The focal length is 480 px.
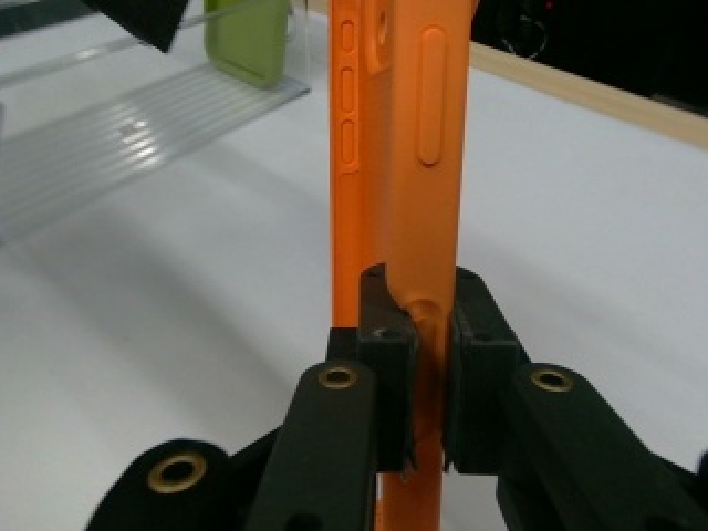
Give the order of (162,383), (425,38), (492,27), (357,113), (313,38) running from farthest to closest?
(492,27)
(313,38)
(162,383)
(357,113)
(425,38)

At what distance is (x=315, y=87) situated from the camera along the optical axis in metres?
0.358

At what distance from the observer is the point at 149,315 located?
0.712 ft

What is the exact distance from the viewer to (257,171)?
0.949ft

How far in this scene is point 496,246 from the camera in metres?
0.247

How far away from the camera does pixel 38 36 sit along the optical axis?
42.6 cm

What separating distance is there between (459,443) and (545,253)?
189 millimetres

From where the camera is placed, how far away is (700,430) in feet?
0.585

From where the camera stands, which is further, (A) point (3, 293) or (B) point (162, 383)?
(A) point (3, 293)

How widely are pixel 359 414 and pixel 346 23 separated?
0.288 ft

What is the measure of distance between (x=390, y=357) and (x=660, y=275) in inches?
8.52

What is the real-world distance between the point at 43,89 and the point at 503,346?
40.4 cm

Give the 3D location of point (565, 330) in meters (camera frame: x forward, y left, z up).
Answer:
(0.210, -0.094, -0.029)

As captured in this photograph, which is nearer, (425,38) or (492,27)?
(425,38)

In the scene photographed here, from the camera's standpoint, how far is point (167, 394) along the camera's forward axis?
0.624ft

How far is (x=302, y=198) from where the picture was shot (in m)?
0.272

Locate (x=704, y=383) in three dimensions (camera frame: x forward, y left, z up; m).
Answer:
(0.191, -0.144, -0.049)
